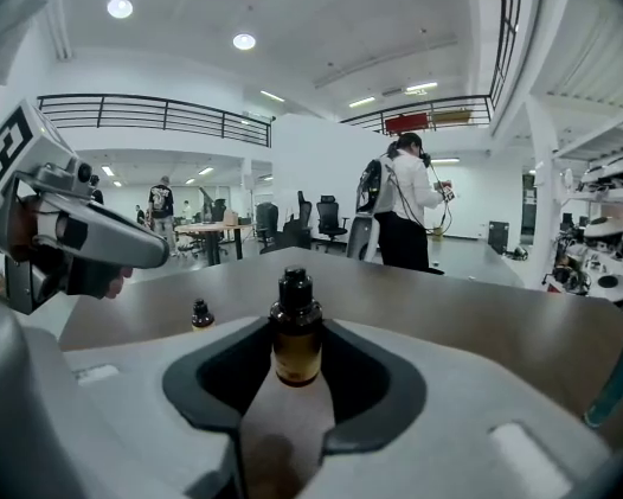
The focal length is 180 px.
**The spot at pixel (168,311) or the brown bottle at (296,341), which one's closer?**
The brown bottle at (296,341)

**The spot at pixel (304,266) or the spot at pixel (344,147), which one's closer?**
The spot at pixel (304,266)

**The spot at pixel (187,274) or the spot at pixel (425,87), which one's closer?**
The spot at pixel (187,274)

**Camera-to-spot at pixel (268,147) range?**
470 centimetres

